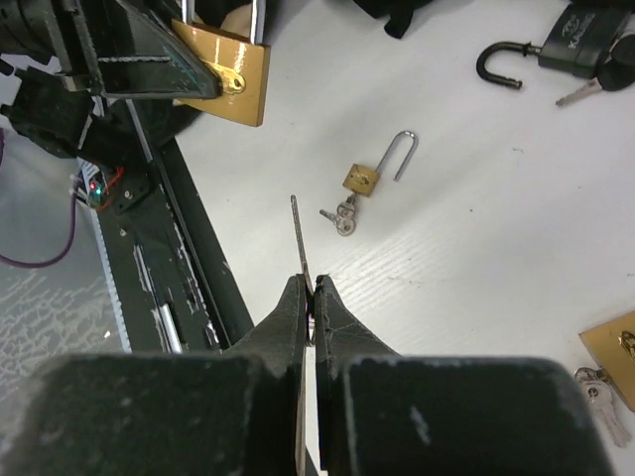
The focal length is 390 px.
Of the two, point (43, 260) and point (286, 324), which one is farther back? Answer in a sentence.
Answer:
Point (43, 260) is the farther one.
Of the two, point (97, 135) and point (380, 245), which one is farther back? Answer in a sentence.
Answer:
Point (97, 135) is the farther one.
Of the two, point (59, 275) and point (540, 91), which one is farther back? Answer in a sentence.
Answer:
Point (59, 275) is the farther one.
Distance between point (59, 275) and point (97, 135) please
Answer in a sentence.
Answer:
They're about 21.2 cm apart.
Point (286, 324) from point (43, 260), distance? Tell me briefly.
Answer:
Around 63.2 cm, point to point.
